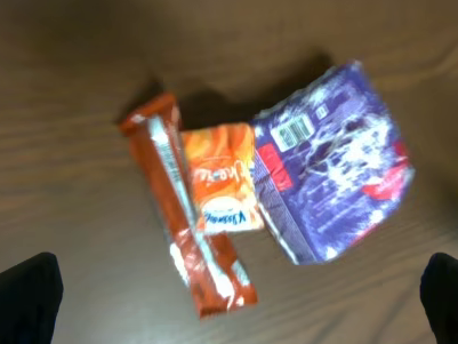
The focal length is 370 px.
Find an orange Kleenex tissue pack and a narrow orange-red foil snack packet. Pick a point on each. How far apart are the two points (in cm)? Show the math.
Orange Kleenex tissue pack: pixel (217, 146), depth: about 25.5 cm
Narrow orange-red foil snack packet: pixel (209, 266), depth: about 27.4 cm
Gap in the image plane: about 8.9 cm
Depth gap = 27.4 - 25.5 = 1.9 cm
Straight-line distance = sqrt(gap in the image plane^2 + depth gap^2) = sqrt(8.9^2 + 1.9^2) = 9.1 cm
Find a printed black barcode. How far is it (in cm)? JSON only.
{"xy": [290, 134], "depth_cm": 27.8}
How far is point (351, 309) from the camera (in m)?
0.34
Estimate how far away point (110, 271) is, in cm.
27.8
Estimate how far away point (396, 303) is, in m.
0.35
